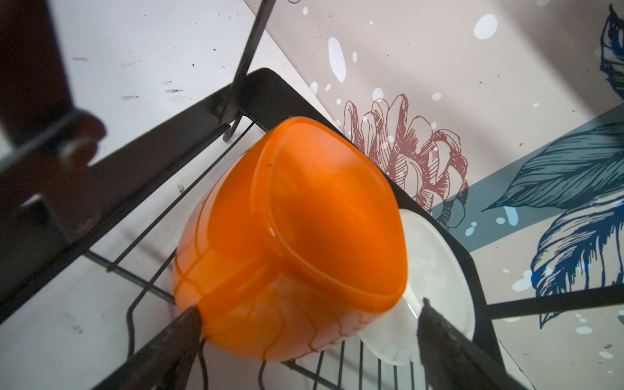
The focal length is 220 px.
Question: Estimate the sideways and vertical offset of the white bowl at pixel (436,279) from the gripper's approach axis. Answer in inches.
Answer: Shift 3.7 inches right and 1.5 inches down.

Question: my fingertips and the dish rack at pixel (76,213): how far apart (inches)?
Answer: Around 3.5 inches to the dish rack.

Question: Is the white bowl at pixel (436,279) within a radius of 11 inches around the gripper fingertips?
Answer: yes

